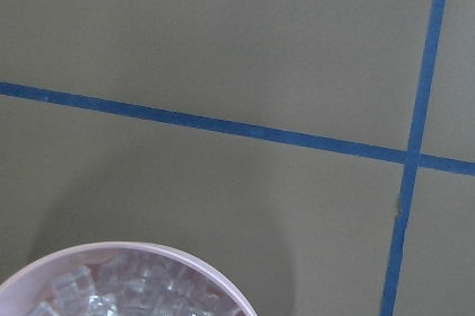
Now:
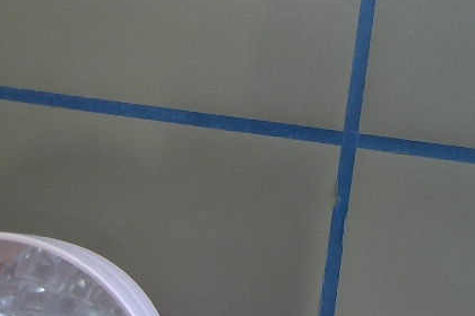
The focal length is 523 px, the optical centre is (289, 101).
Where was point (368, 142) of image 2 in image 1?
[428, 162]
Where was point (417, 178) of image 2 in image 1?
[470, 195]
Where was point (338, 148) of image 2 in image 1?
[401, 166]
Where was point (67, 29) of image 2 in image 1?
[151, 46]
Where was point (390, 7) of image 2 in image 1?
[451, 42]
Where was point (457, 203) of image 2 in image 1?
out of view
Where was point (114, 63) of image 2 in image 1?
[197, 80]
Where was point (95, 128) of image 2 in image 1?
[178, 139]
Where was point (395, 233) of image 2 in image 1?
[448, 241]
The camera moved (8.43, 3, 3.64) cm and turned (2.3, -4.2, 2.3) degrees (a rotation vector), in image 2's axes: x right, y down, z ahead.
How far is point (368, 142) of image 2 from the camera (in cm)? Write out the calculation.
Match in image 1: (428, 162)
Lens distortion: small
Corrected for the turn = (428, 162) rotated by (-2.3, 4.2, -2.3) degrees = (474, 178)
Parallax in x = 474 - 368 = 106 px
Pixels from centre = 474 - 289 = 185 px
Depth = (focal length · move right - pixels from centre · move ahead) / parallax = (523 · 8.43 - 185 · 3.64) / 106 = (4408.89 - 673.4) / 106 = 3735.49 / 106 = 35.2 cm
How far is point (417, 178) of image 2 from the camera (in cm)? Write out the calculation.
Match in image 1: (470, 195)
Lens distortion: small
Corrected for the turn = (470, 195) rotated by (-2.3, 4.2, -2.3) degrees = (520, 212)
Parallax in x = 520 - 417 = 103 px
Pixels from centre = 520 - 289 = 231 px
Depth = (focal length · move right - pixels from centre · move ahead) / parallax = (523 · 8.43 - 231 · 3.64) / 103 = (4408.89 - 840.84) / 103 = 3568.05 / 103 = 34.6 cm
